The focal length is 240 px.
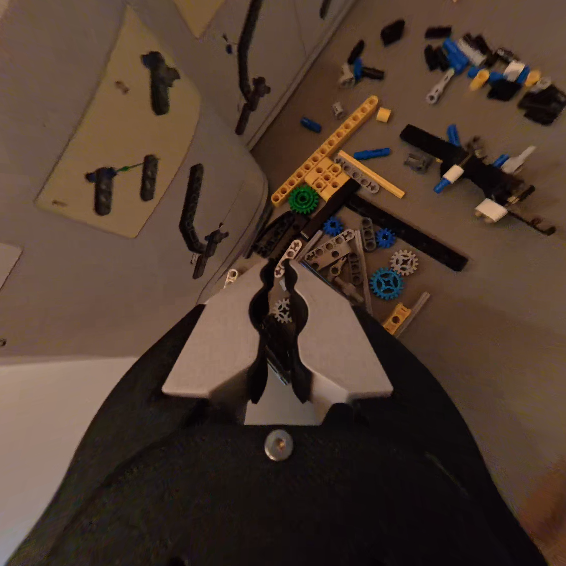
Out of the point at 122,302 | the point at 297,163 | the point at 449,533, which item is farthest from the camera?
the point at 297,163

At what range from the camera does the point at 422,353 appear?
0.158 meters

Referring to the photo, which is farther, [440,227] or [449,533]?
[440,227]

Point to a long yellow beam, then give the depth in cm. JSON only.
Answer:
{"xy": [330, 147], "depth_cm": 17.0}

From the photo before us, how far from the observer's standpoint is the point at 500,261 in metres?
0.155

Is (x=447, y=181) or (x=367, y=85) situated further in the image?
(x=367, y=85)

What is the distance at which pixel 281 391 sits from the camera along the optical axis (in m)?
0.169

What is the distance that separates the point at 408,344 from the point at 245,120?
19.1 cm

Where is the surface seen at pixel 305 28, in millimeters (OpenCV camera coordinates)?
(16, -176, 164)

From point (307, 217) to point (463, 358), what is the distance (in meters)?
0.140

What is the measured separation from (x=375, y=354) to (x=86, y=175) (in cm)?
12.3

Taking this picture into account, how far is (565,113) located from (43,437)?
17.70 inches

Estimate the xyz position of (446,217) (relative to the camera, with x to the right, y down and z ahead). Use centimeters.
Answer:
(11.2, -4.5, 16.2)

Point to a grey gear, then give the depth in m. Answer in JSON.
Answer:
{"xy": [404, 261], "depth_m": 0.159}

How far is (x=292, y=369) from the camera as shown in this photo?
16.0cm

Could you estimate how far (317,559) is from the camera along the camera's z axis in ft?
0.121

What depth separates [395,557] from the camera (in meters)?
0.037

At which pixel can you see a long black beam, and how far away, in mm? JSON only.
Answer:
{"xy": [407, 235], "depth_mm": 158}

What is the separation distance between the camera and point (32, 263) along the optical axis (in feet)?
0.313

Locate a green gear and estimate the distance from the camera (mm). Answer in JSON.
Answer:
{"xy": [303, 199], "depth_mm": 175}

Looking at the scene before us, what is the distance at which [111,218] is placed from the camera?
0.105 m

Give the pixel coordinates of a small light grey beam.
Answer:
(289, 252)
